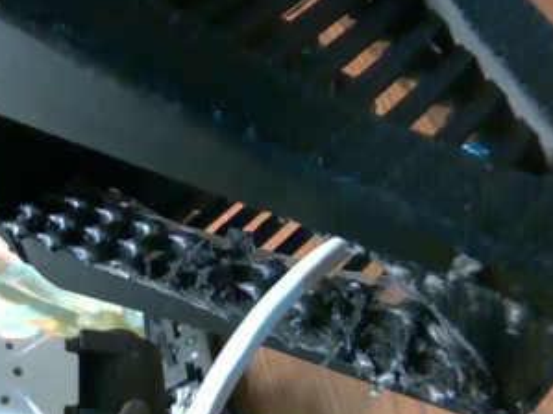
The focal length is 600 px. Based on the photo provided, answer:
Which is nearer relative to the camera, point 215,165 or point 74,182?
point 215,165

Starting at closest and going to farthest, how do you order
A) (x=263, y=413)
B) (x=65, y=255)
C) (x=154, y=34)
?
(x=154, y=34) → (x=65, y=255) → (x=263, y=413)

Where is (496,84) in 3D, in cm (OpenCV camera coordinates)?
(2.2, -1.2, 6.8)

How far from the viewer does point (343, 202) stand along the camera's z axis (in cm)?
5.7

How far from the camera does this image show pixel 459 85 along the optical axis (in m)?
0.070

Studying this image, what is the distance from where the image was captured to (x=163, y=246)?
0.290 ft

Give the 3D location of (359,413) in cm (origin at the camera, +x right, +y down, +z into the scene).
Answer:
(5.6, 14.4, 43.1)

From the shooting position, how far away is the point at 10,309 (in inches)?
44.86

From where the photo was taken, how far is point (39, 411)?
31.9cm

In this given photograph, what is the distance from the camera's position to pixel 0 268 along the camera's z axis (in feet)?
3.461

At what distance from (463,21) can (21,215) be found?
0.218 feet

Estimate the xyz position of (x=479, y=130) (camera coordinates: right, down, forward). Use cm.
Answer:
(2.1, -0.8, 6.9)

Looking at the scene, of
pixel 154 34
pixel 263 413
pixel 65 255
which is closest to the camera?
pixel 154 34

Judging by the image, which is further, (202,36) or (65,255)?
(65,255)

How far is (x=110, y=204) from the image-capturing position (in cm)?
9.4

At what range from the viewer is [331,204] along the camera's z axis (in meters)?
0.058

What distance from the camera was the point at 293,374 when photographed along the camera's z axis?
0.475 metres

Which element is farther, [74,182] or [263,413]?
[263,413]

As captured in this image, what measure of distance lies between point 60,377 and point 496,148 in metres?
0.329

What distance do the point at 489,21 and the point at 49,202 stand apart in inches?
2.61

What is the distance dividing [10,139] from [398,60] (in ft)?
0.169

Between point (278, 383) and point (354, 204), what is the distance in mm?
443

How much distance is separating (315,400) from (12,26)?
436 millimetres
